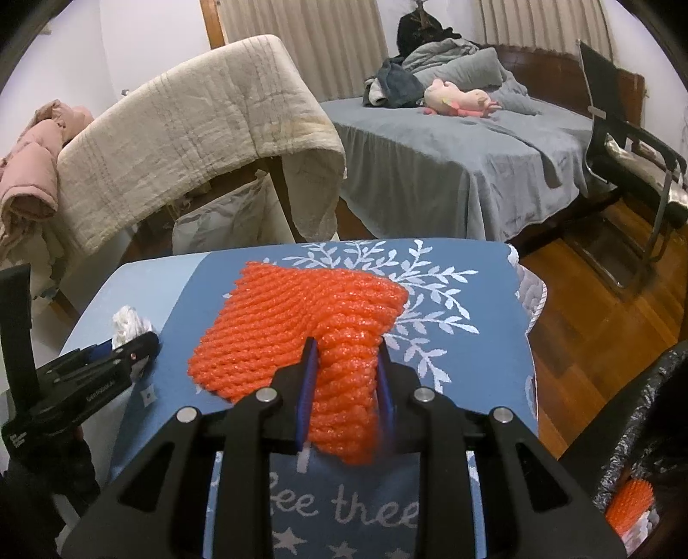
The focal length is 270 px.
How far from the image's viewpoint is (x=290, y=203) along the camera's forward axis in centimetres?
58.4

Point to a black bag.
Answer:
(645, 430)

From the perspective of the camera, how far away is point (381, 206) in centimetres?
102.0

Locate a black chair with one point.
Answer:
[624, 150]

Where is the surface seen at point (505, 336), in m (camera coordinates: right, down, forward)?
(0.107, 0.037, 0.151)

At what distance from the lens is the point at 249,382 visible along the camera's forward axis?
136 millimetres

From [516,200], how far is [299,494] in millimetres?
802

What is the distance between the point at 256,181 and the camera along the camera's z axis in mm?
1851

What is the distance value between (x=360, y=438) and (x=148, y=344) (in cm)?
19.2

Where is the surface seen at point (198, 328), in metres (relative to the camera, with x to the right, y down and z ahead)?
(-0.129, 0.041, 0.205)

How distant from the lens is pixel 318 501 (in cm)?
10.1

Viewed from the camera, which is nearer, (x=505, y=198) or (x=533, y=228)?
(x=505, y=198)

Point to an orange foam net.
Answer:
[301, 314]

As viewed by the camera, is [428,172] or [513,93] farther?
[513,93]

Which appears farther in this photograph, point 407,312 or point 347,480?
point 407,312

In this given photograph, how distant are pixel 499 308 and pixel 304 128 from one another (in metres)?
0.420

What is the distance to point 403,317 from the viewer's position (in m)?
0.178

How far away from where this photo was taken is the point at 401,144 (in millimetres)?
700

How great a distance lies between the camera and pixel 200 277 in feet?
0.834

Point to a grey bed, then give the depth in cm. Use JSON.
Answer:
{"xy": [452, 150], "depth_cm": 55.4}

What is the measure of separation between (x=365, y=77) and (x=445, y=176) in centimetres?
223.6
